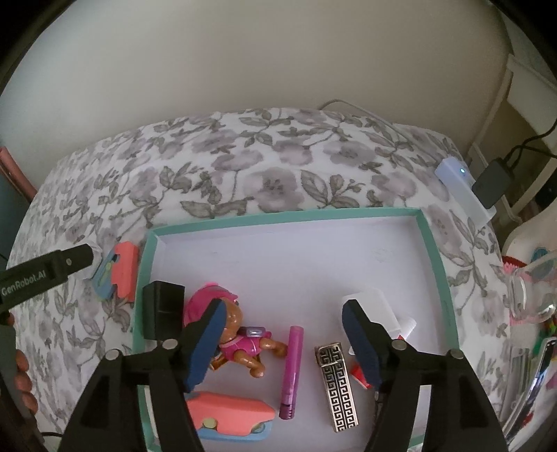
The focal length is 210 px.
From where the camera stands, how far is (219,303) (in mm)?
101

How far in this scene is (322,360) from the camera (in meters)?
0.148

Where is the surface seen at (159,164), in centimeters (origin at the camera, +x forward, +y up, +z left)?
(29.1, 13.2, 20.0)

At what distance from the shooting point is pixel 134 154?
1.046 feet

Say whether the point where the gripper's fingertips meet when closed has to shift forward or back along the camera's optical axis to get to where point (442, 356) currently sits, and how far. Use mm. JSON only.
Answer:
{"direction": "back", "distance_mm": 70}

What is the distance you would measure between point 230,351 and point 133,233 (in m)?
0.207

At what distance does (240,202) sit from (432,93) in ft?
1.424

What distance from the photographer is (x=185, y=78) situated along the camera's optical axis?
30.5 cm

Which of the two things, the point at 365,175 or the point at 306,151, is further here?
the point at 306,151

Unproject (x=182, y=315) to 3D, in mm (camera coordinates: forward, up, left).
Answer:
(165, -61, 86)

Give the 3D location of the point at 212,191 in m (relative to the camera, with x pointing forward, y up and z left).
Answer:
(0.252, 0.067, 0.087)

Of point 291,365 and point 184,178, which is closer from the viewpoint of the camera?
point 291,365

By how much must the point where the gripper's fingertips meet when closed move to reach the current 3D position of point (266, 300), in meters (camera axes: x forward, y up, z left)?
(0.058, -0.013, 0.015)

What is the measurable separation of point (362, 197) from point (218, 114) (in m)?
0.314

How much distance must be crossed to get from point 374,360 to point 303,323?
0.115 meters

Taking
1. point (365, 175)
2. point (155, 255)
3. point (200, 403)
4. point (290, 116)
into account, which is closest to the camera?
point (200, 403)

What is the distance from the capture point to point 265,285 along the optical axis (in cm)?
19.3

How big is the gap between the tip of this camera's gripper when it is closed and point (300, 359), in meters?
0.059

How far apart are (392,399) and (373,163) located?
28.5cm

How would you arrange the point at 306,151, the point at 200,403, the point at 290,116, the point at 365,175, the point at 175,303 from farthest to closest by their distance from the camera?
the point at 290,116 > the point at 306,151 > the point at 365,175 > the point at 175,303 > the point at 200,403

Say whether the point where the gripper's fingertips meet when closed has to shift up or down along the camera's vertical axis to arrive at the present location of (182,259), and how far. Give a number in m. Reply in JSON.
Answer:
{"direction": "up", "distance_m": 0.021}

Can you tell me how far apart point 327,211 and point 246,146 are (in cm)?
17.4

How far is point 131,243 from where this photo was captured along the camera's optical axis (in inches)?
8.16

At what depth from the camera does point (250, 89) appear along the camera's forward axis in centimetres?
33.6

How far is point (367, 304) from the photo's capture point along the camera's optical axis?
15.2cm

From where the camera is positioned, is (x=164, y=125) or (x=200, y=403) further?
(x=164, y=125)

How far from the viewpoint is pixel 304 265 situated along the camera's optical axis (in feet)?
0.656
